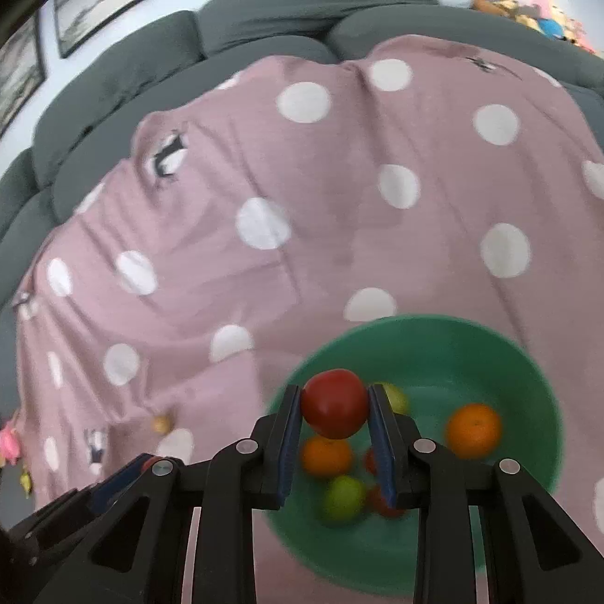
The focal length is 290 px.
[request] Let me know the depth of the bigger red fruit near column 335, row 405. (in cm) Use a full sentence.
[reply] Along the camera's viewing axis, the bigger red fruit near column 335, row 405 is 10.5 centimeters out.
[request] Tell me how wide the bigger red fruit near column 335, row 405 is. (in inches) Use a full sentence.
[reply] The real-world width of the bigger red fruit near column 335, row 405 is close to 1.1 inches.
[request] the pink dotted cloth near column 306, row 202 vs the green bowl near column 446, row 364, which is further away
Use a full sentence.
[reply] When the pink dotted cloth near column 306, row 202 and the green bowl near column 446, row 364 are compared by camera distance, the farther is the pink dotted cloth.
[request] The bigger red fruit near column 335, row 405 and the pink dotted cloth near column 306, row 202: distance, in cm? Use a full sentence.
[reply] The real-world distance between the bigger red fruit near column 335, row 405 and the pink dotted cloth near column 306, row 202 is approximately 30.2 centimeters.
